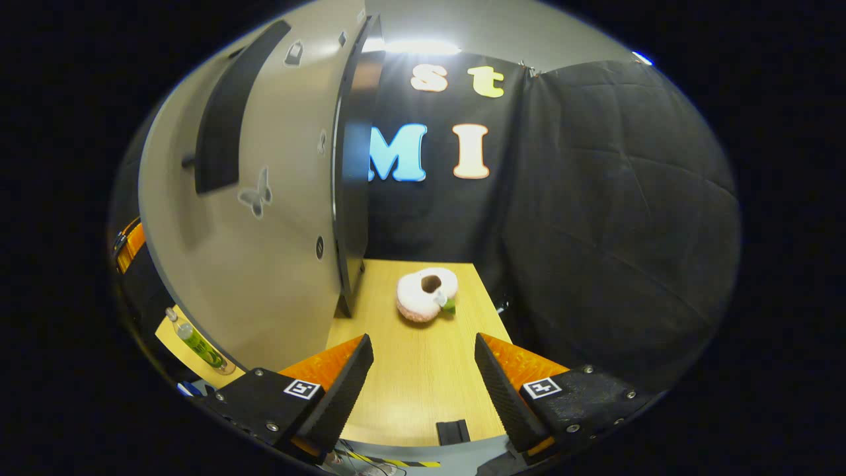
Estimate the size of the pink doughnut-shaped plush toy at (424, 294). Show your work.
True size: about 15.0 cm
Opposite edges: (396, 294), (455, 294)
Size in the image = 455 - 396 = 59 px
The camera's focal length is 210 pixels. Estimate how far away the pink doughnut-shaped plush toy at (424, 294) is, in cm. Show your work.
Depth = focal length * true size / size in the image = 210 * 15.0 / 59 = 53.4 cm
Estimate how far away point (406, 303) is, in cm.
47.4
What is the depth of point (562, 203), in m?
0.630
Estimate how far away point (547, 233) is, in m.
0.698
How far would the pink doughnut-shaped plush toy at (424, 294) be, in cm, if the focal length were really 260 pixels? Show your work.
Depth = focal length * true size / size in the image = 260 * 15.0 / 59 = 66.1 cm
